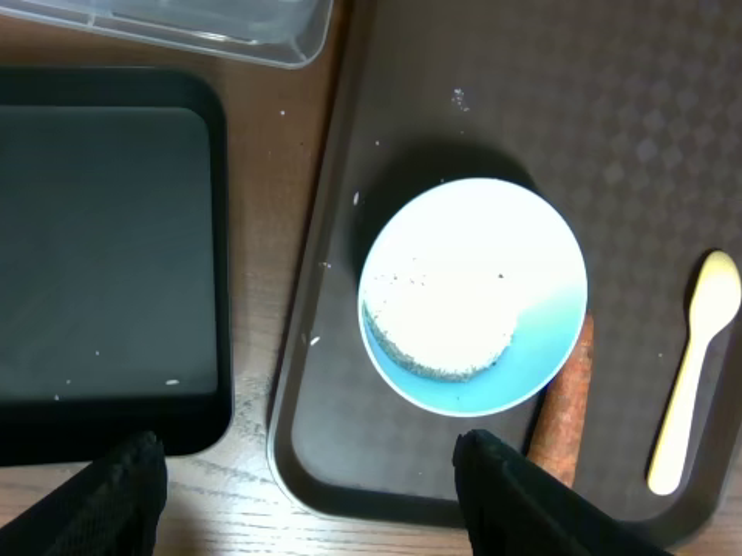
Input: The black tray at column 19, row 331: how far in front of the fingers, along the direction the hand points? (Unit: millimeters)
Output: 158 millimeters
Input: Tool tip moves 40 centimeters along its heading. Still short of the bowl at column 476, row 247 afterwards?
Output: no
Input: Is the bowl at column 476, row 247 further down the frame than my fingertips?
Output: no
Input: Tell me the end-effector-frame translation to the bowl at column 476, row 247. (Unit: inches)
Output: right 3.8 inches, down 1.5 inches and forward 7.6 inches
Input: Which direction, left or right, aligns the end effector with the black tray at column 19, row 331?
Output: left
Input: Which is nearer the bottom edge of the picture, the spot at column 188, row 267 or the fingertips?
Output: the fingertips
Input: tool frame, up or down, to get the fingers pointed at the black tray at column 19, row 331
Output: down
